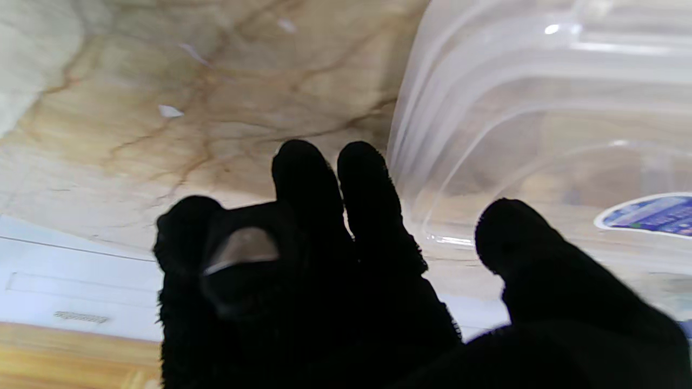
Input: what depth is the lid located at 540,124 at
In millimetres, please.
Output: roughly 91 mm
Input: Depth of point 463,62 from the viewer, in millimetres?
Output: roughly 76 mm
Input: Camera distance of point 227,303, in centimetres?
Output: roughly 6.8 cm
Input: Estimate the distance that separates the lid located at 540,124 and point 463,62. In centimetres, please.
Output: roughly 3.6 cm
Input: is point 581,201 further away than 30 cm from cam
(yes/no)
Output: no
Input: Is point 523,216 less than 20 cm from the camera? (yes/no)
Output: yes
